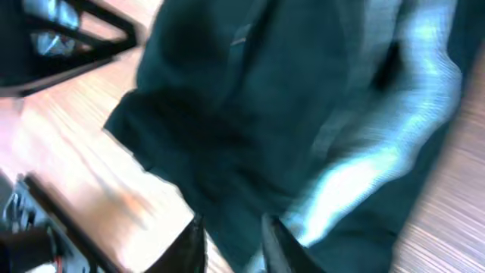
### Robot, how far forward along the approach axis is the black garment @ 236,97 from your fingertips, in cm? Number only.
16.3

